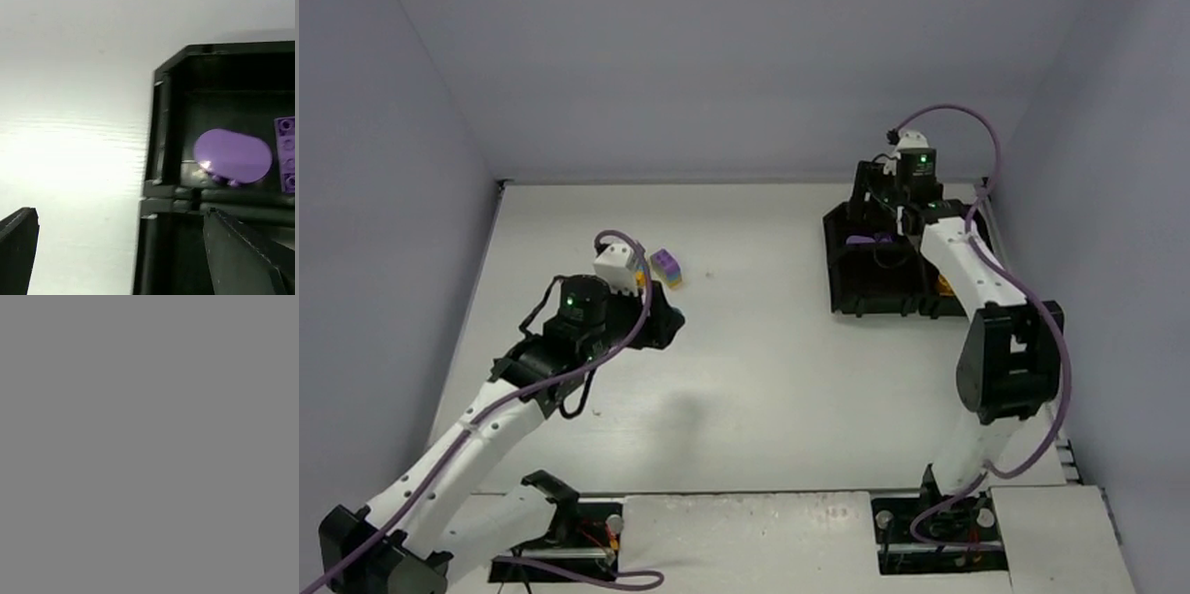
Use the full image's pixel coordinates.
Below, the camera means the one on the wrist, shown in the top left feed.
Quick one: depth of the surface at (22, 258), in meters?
0.126 meters.
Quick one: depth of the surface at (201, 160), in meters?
0.325 meters.
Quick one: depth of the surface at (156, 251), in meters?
0.312 meters.
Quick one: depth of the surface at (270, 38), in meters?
0.372 meters.
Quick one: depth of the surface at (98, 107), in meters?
0.396 meters.
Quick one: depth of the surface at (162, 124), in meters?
0.336 meters.
